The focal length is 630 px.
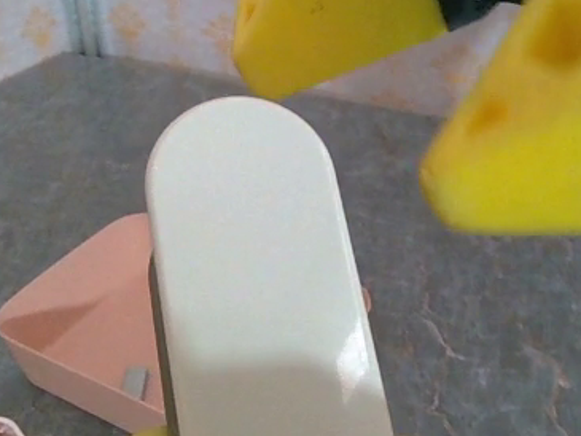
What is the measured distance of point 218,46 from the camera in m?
0.789

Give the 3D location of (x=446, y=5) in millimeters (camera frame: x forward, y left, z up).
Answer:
(172, -43, 58)

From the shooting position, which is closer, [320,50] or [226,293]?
[226,293]

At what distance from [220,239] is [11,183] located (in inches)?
20.70

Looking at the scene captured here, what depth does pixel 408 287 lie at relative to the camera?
42.9 centimetres

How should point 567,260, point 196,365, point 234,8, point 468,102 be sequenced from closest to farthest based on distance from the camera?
point 196,365, point 468,102, point 567,260, point 234,8

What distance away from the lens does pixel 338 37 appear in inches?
6.24

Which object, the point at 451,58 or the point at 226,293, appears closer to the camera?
the point at 226,293

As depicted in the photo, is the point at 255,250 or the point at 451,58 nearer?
the point at 255,250

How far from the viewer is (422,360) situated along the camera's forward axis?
0.372 m

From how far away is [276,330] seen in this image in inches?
2.57

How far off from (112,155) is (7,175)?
0.301ft

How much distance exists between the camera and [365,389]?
6.5 cm

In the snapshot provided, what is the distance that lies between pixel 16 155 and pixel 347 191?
1.012ft

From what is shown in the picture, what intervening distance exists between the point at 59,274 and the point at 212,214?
0.336 meters

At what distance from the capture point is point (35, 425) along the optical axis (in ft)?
1.086

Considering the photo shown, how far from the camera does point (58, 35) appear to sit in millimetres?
811

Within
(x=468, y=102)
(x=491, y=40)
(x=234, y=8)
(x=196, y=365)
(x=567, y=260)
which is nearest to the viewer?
(x=196, y=365)

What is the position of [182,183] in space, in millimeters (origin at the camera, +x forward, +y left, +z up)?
(68, 12, 4)

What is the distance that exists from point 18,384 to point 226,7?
21.21 inches

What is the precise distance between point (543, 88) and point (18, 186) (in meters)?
0.522

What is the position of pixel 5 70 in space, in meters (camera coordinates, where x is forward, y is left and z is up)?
(0.742, 0.336, 0.173)

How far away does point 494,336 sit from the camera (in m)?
0.389
